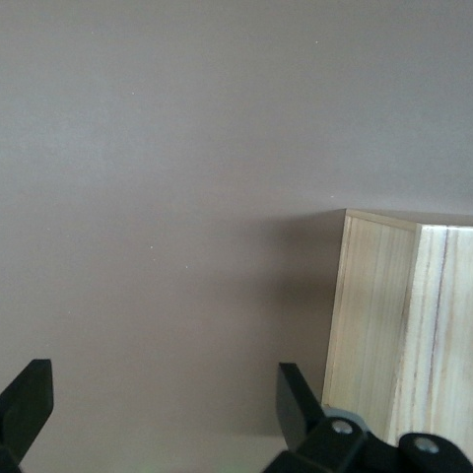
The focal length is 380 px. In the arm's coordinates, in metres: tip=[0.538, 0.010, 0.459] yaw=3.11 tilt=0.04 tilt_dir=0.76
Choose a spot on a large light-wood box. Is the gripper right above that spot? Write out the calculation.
Large light-wood box: pixel (415, 362)
Spot straight below the gripper: (191, 245)
Offset right in the picture ≈ 0.256 m
Offset up in the picture ≈ -0.110 m
Picture right, in the arm's axes = (cos(yaw), sin(yaw)) = (cos(3.11), sin(3.11)) = (-1.000, 0.032)
Picture up, in the arm's axes = (-sin(yaw), cos(yaw)) = (-0.032, -1.000)
Move = offset right × picture right + offset up × picture up = 0.256 × (-1.000, 0.032) + (-0.110) × (-0.032, -1.000) = (-0.252, 0.118) m
New position = tip + move = (0.538, 0.010) + (-0.252, 0.118) = (0.286, 0.128) m
Distance to move = √((-0.252)² + 0.118²) = 0.278 m
Lined up (within 0.02 m)? 0.278 ≥ 0.02, so no
